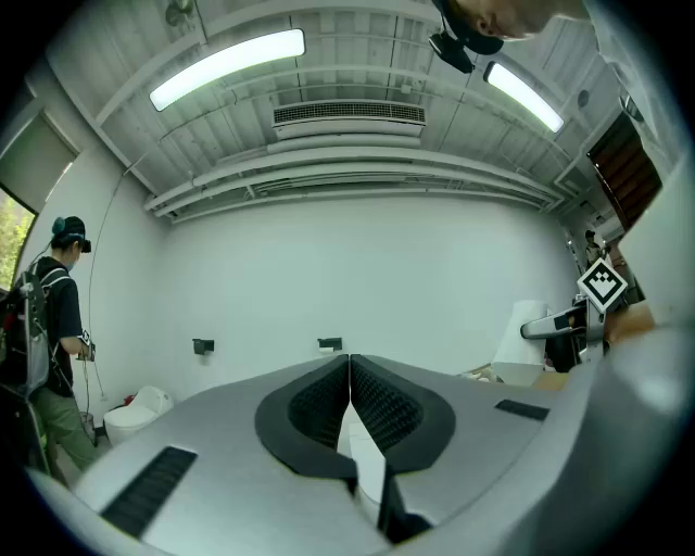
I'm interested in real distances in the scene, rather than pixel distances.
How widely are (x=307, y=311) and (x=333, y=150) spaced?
56.77 inches

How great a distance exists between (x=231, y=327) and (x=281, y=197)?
1.430 meters

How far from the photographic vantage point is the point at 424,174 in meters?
1.655

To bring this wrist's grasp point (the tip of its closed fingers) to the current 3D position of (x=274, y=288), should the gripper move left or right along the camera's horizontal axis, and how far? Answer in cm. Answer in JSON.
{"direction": "left", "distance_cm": 68.3}

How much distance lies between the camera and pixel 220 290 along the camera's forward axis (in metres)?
1.395

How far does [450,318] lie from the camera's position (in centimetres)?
134.5

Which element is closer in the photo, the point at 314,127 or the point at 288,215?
the point at 314,127

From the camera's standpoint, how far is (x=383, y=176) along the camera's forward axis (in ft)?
5.492

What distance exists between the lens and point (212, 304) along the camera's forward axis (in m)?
1.346

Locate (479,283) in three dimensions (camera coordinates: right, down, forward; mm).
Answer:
(1370, 81, 1454)

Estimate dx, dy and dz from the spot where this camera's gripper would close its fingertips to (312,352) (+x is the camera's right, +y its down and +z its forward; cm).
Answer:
(-30.4, 56.6, 113.5)

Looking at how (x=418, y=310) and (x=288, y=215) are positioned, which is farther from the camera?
(x=288, y=215)

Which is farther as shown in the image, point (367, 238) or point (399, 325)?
point (367, 238)

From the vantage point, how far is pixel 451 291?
1425 mm

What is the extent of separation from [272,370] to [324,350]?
0.495 meters

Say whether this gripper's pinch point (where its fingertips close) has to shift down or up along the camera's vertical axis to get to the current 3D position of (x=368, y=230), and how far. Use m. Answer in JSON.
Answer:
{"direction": "up", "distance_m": 0.514}

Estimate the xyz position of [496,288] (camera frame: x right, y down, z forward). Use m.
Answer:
(1.630, 0.133, 1.443)

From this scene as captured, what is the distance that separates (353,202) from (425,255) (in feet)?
3.140

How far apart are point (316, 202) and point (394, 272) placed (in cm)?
113.7

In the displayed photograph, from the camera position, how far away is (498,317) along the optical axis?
134.0cm

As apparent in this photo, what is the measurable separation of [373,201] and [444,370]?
1849 millimetres

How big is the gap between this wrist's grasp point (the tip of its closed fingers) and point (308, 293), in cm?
133.8

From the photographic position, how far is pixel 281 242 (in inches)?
61.29

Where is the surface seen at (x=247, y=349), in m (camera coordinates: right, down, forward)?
(-0.890, 0.640, 1.235)

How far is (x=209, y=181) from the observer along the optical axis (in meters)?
1.250
